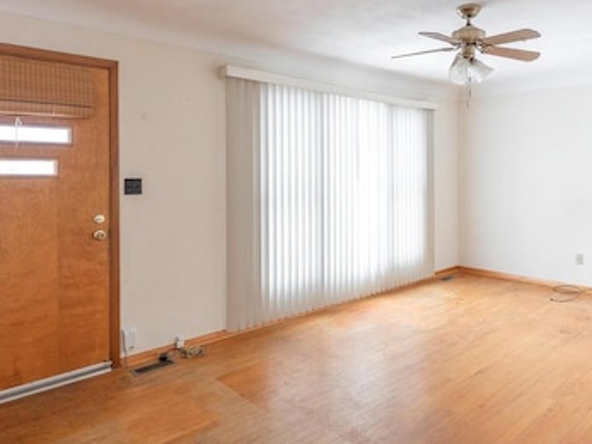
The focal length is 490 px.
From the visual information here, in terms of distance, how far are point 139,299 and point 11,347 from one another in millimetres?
793

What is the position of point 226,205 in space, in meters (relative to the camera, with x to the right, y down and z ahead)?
(-0.56, -0.14, 4.14)

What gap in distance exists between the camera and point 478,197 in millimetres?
6148

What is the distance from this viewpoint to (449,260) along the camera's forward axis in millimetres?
6293

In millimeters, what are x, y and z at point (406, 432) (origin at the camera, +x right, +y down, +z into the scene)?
(596, 1109, 2574)

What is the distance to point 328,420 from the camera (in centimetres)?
276

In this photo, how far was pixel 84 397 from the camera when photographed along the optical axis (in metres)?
3.26

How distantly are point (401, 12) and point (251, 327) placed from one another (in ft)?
9.14

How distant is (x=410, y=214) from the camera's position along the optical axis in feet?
18.6

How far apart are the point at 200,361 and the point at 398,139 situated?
3.20 metres

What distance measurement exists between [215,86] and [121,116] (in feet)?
2.62

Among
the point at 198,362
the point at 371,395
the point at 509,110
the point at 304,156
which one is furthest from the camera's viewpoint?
the point at 509,110

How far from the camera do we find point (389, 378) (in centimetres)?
326

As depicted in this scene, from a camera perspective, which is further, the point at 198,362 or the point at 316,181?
the point at 316,181

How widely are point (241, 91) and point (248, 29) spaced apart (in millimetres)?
589

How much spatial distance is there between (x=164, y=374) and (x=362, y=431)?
1.53 meters

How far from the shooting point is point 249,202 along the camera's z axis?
13.8ft

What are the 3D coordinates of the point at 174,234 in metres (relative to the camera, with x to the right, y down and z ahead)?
(-0.90, 0.09, 3.89)

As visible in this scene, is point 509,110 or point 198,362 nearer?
point 198,362

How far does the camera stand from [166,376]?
349cm

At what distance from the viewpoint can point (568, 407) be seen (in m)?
2.71

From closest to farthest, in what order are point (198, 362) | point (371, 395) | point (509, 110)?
point (371, 395)
point (198, 362)
point (509, 110)
